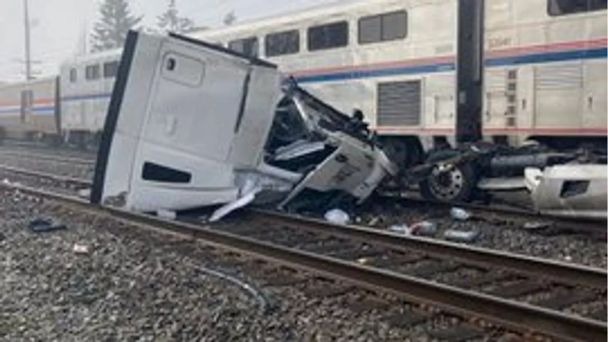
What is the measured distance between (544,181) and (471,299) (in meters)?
4.75

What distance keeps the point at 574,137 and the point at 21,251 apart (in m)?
7.46

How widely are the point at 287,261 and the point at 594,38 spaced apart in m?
5.58

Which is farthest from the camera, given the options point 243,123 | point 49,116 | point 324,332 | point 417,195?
point 49,116

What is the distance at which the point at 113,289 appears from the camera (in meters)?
7.37

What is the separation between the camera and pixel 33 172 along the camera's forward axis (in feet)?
64.2

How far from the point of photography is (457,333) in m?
5.68

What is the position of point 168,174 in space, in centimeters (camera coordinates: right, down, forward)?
(-185, 5, 1117)

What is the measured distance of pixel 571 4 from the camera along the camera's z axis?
1127 cm

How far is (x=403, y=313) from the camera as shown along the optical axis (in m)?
6.27

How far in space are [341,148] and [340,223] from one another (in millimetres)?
1150

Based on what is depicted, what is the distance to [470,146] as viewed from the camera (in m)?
12.7

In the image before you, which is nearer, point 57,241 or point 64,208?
point 57,241

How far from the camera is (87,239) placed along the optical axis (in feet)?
32.9

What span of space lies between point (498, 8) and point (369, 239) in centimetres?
486

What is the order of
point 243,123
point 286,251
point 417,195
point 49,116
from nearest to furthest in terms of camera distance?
1. point 286,251
2. point 243,123
3. point 417,195
4. point 49,116

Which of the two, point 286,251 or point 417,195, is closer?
point 286,251

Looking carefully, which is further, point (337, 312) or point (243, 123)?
point (243, 123)

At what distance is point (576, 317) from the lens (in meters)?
5.55

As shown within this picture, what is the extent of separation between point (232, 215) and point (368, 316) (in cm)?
581

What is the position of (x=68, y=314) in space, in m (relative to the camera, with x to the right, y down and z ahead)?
(-1.91, 1.16, 6.61)

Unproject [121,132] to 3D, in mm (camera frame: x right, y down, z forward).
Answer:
(-2403, -504, 10781)

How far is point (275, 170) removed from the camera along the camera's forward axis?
469 inches
